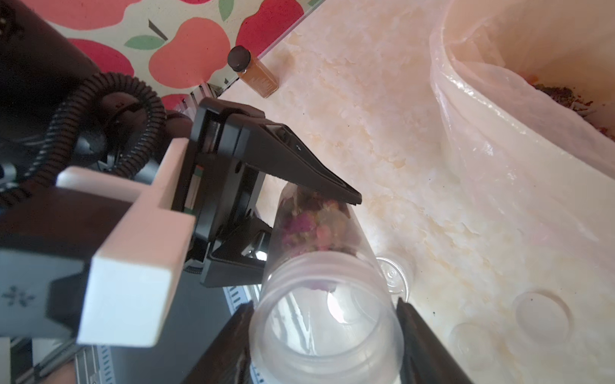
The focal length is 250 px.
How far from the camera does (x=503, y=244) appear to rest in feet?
1.12

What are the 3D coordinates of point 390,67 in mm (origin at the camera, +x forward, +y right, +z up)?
(442, 153, 213)

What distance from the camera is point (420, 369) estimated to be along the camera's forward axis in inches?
2.87

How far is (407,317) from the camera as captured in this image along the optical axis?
0.282ft

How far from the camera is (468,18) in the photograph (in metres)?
0.15

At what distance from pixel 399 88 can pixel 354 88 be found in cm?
8.3

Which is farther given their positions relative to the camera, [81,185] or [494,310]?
[494,310]

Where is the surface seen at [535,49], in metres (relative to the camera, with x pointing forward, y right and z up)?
(0.248, 0.246, 0.143)

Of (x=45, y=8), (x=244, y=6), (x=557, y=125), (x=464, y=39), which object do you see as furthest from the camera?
(x=244, y=6)

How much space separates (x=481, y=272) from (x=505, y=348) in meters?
0.09

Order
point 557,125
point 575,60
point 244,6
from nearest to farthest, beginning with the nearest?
point 557,125
point 575,60
point 244,6

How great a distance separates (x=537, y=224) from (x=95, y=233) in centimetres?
24.6

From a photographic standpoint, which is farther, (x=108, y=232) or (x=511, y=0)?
(x=511, y=0)

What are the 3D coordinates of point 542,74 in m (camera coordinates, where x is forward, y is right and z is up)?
(0.296, 0.300, 0.139)

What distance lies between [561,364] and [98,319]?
462 mm

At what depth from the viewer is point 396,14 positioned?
449 mm

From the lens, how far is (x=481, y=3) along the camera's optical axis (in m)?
0.15

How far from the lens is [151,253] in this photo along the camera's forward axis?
3.25 inches

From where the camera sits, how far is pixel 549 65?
0.906 ft

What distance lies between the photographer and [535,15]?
0.648 ft

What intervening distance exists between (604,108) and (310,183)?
1.235ft

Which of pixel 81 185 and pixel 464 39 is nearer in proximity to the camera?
pixel 81 185

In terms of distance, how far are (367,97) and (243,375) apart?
443mm
